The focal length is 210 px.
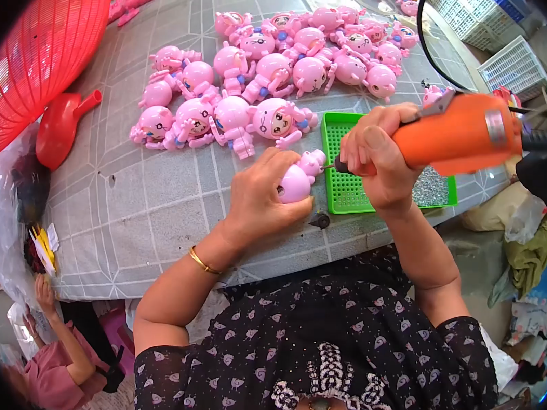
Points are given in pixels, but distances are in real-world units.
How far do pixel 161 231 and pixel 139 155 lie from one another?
0.464ft

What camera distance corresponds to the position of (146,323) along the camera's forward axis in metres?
0.214

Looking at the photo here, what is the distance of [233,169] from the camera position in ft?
1.008

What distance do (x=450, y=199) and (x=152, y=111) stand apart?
51.4cm

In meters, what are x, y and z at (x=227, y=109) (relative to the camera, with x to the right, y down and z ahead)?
(-0.063, -0.129, 0.259)

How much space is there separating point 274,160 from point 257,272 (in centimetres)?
16.4

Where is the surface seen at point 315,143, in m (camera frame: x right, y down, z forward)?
(0.063, -0.093, 0.304)

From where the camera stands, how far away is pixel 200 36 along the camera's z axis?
30.9 centimetres

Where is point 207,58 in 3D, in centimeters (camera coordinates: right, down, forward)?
(-12.8, -27.7, 31.4)

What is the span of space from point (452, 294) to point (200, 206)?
0.391 meters

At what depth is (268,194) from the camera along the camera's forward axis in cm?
22.9

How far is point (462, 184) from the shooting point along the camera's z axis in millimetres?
299

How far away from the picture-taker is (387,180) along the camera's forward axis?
135 millimetres

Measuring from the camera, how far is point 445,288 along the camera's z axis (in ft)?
0.672

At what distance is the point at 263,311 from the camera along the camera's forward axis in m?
0.213

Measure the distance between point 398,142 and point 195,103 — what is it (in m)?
0.260

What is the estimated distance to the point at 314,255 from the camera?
297 mm
